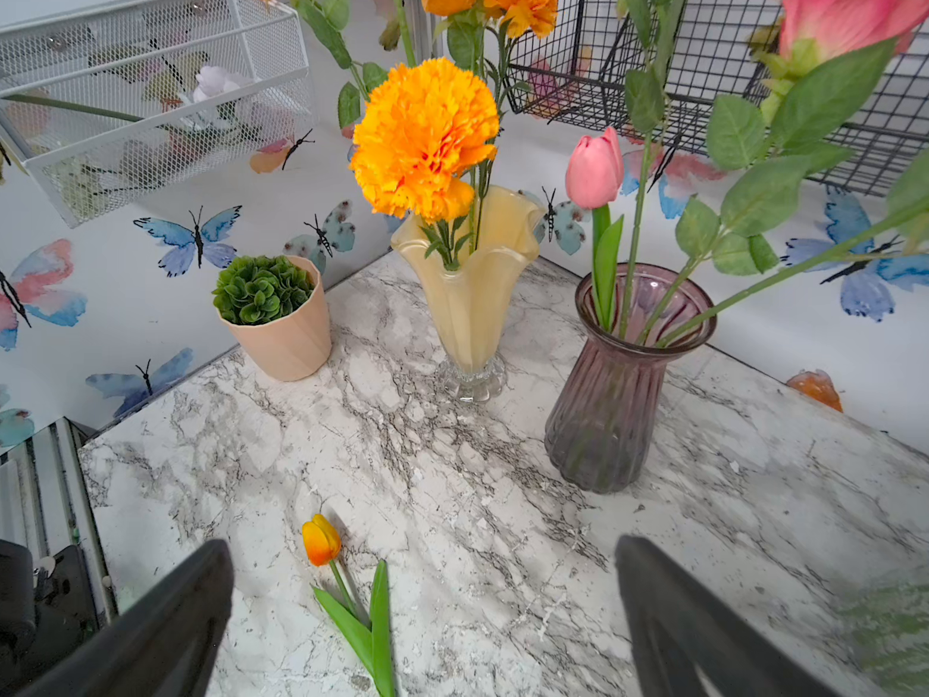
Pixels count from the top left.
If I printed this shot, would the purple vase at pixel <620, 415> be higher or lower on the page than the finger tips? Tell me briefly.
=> In the shot, the purple vase at pixel <620, 415> appears higher than the finger tips.
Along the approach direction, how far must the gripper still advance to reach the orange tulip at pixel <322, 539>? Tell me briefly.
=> It's 8.1 inches.
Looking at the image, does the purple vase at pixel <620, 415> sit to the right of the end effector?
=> Yes
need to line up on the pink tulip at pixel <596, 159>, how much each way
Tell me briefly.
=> Translate 4.3 inches right and 2.7 inches up.
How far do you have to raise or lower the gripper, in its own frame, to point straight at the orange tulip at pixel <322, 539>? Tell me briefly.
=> Move 10.0 inches down.
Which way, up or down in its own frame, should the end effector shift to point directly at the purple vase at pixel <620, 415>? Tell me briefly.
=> Shift down.
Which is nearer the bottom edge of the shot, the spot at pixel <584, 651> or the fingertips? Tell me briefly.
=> The spot at pixel <584, 651> is nearer the bottom of the shot than the fingertips.
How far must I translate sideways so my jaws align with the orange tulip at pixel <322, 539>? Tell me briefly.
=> Roughly 3.7 inches left for the orange tulip at pixel <322, 539>.
